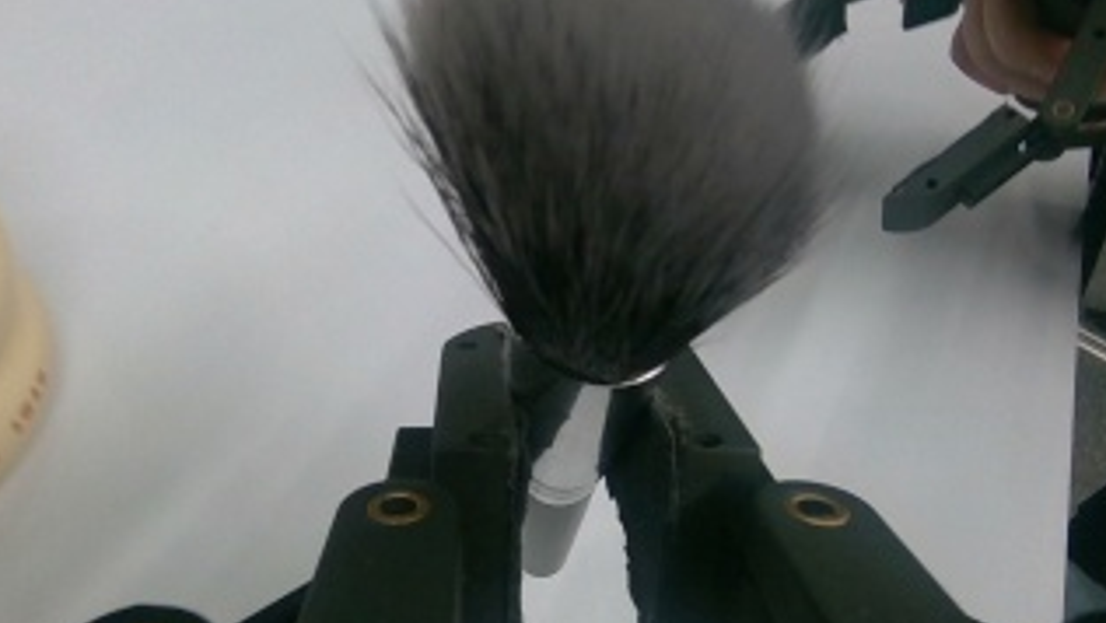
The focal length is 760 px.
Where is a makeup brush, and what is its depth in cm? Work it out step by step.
Position in the image: (603, 110)
Opposite edges: (474, 259), (810, 162)
Size in pixels = √((810 − 474)² + (259 − 162)²) = 350 px
Actual size ≈ 3.3 cm
Distance = focal length × actual size / size in pixels = 760 × 3.3 / 350 = 7.2 cm
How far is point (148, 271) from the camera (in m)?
0.240
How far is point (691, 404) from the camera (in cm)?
8.9
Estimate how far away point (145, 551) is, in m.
0.193
